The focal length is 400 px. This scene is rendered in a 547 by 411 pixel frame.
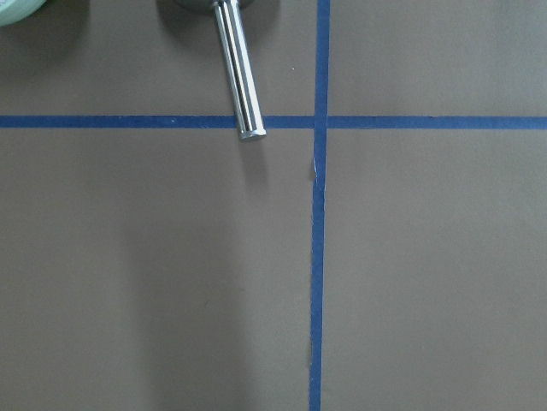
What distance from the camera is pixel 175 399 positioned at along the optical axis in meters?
0.34

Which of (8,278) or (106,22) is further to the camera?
(8,278)

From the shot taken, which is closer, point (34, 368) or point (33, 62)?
point (33, 62)

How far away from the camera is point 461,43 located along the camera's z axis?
0.31 m

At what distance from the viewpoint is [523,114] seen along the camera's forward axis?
1.018 ft

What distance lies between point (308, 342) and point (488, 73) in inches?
10.24

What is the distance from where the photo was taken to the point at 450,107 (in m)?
0.31

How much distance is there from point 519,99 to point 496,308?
16.9 centimetres

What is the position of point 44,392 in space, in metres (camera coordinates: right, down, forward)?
(-0.201, 0.164, 0.344)

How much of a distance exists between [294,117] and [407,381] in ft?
0.79

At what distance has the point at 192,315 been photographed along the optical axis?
333 millimetres

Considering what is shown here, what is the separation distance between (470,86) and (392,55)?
0.07 metres

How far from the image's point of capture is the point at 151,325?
0.34 metres

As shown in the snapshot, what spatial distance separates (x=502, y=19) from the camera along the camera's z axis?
30.3 cm

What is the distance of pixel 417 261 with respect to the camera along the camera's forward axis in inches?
12.75

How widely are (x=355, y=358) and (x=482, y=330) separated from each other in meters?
0.11

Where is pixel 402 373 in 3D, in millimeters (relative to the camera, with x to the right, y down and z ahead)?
(109, 143, 334)

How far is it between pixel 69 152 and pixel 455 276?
33.2 cm

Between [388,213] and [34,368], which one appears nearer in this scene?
[388,213]

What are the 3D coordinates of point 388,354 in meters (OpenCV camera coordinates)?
(0.096, 0.126, 0.333)

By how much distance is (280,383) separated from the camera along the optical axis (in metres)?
0.34
